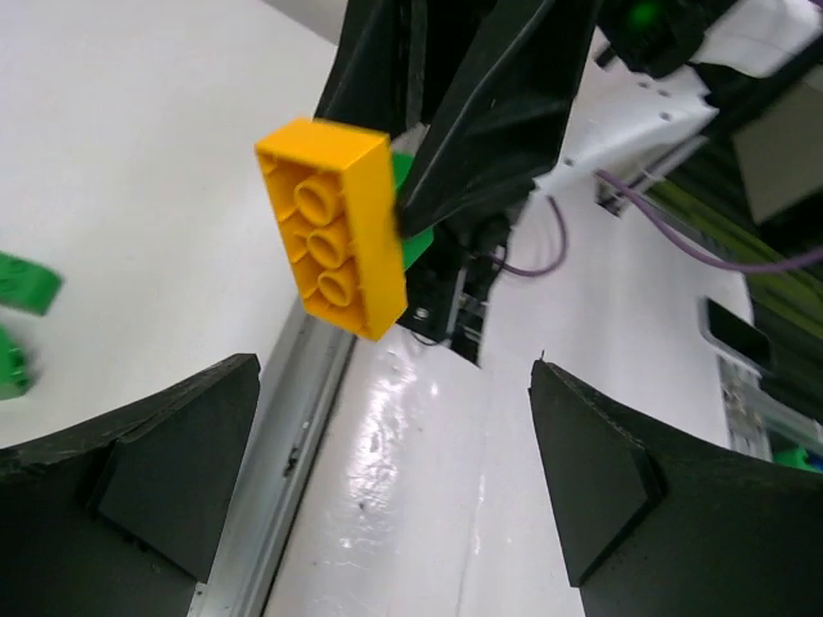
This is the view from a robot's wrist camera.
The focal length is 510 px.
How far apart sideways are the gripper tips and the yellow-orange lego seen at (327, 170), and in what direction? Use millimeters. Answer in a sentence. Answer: The off-center distance of the yellow-orange lego seen at (327, 170) from the gripper centerline is 15 millimeters left.
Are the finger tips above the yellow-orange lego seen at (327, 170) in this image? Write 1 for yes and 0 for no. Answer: 0.
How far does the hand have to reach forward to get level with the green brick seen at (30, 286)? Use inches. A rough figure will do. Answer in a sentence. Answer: Ignoring sideways offset, the green brick seen at (30, 286) is ahead of the fingertips along the approach axis by 6 inches.
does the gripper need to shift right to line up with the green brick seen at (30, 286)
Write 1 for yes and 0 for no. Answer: 0
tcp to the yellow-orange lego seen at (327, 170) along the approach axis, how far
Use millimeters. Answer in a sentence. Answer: The gripper's remaining advance to be level with the yellow-orange lego seen at (327, 170) is 25 millimeters.
